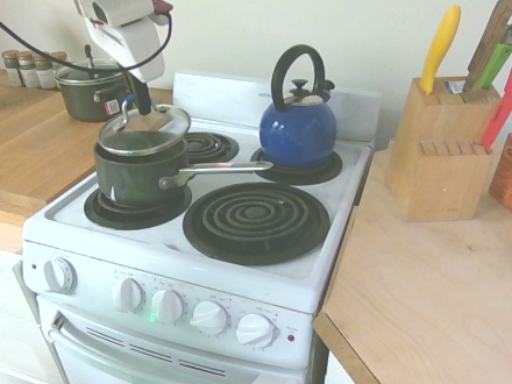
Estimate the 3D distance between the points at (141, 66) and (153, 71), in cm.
1.7
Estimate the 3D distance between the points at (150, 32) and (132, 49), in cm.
3.3
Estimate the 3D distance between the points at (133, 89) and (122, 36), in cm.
13.4
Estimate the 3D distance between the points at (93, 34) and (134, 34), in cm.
17.6
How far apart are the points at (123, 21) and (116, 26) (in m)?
0.010
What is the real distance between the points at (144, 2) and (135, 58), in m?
0.068
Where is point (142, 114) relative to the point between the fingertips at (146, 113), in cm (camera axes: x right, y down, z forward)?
-0.3, 0.4, -1.2
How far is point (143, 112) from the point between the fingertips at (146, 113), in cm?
1.4
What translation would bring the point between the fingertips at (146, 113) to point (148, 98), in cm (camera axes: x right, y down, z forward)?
1.0, -1.8, -2.6
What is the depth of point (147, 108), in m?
0.728
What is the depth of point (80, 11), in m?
0.597
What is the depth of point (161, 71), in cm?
60.7
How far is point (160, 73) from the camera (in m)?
0.609
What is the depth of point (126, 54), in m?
0.610
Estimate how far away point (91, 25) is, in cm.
68.9
